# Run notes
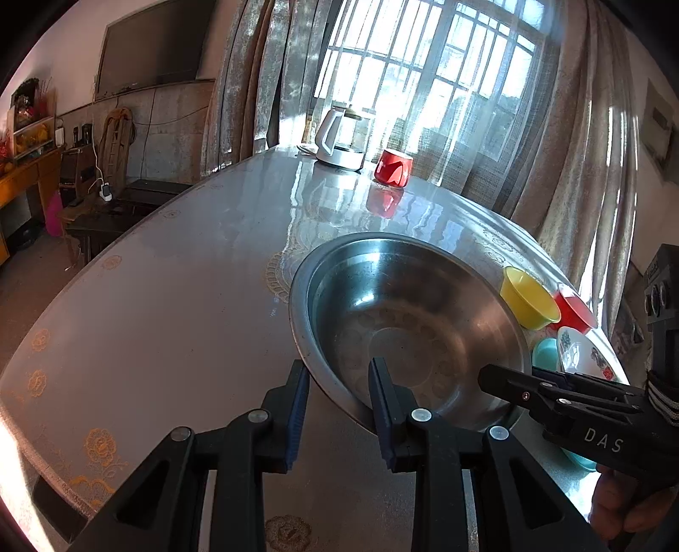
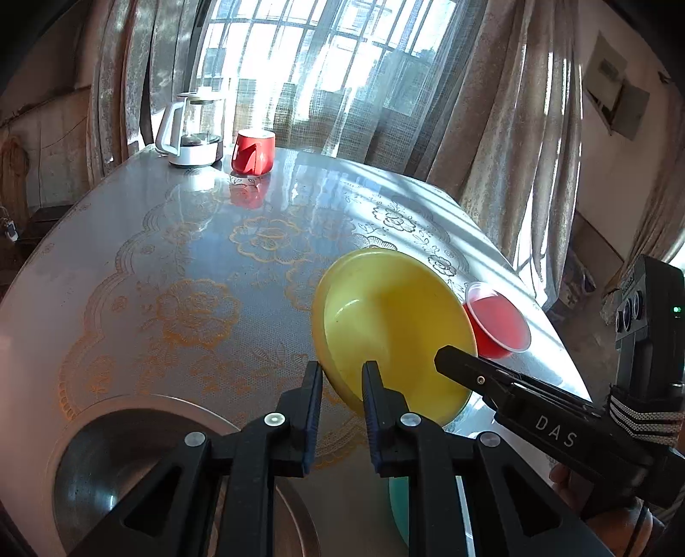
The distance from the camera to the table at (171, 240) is 29.1 cm.
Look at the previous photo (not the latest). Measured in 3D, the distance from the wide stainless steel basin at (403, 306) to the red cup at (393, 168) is 48.2 cm.
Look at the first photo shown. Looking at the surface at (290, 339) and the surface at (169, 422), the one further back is the surface at (290, 339).
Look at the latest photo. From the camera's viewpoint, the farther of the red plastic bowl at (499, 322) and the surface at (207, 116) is the surface at (207, 116).
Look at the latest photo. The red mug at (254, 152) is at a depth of 43.1 cm.
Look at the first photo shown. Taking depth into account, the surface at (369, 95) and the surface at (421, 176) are 43.5 cm apart.
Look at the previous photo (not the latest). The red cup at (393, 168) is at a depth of 57.3 cm.
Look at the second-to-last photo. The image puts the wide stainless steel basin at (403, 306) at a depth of 22.3 cm.
